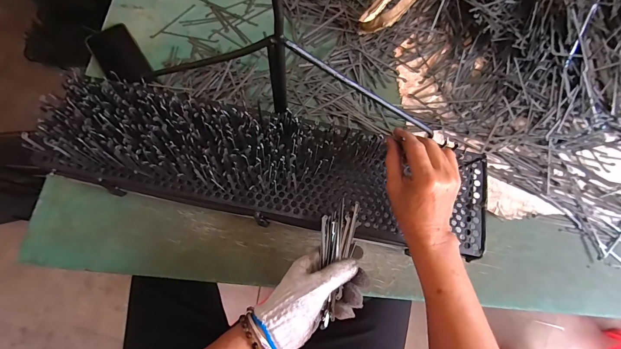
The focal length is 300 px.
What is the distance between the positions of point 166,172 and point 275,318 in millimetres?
237

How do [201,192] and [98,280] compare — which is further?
[98,280]

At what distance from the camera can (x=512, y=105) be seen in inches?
21.16

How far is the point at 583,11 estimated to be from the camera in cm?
53.6

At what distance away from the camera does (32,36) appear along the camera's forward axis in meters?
1.175

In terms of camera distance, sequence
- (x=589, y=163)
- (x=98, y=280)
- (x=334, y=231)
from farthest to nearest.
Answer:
(x=98, y=280)
(x=589, y=163)
(x=334, y=231)

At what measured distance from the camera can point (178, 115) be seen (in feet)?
1.272

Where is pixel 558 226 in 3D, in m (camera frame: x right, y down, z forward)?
(0.399, 0.083, 0.490)

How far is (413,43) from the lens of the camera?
591mm

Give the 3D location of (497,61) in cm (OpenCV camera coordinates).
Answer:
(34.8, -21.0, 56.6)

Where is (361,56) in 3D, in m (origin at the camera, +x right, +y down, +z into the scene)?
(0.095, -0.221, 0.571)

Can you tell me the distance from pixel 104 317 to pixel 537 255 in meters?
1.212

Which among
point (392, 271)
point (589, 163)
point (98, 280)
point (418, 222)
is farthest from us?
point (98, 280)

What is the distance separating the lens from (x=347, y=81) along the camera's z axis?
34.4 centimetres

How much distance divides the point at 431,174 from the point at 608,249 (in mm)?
412

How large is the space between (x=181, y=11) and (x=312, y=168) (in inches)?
17.41

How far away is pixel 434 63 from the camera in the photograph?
57.7cm

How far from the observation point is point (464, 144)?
0.523 meters

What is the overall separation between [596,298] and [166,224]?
66.5 centimetres

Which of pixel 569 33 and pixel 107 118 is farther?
pixel 569 33

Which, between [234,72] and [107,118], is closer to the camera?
[107,118]

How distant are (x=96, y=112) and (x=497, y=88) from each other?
25.13 inches

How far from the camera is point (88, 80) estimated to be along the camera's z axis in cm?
40.4
